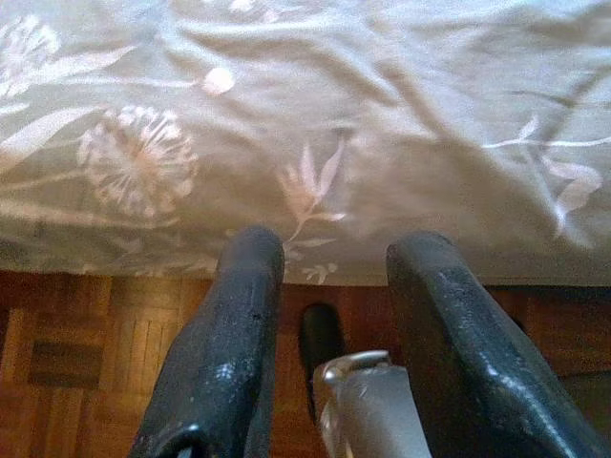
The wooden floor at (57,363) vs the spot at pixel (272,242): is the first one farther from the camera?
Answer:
yes
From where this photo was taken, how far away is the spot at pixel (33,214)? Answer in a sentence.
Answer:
The distance between the camera and the spot at pixel (33,214) comes out to 30.5 centimeters.
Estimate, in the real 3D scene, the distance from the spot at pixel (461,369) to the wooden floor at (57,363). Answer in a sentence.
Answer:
The straight-line distance between the spot at pixel (461,369) and the wooden floor at (57,363) is 82.6 centimeters.
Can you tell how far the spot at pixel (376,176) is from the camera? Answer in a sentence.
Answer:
Looking through the camera, the spot at pixel (376,176) is about 27.0 centimeters away.
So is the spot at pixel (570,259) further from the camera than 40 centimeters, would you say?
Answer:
no
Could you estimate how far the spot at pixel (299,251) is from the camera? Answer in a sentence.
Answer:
The scene depth at the spot at pixel (299,251) is 32.1 centimeters.
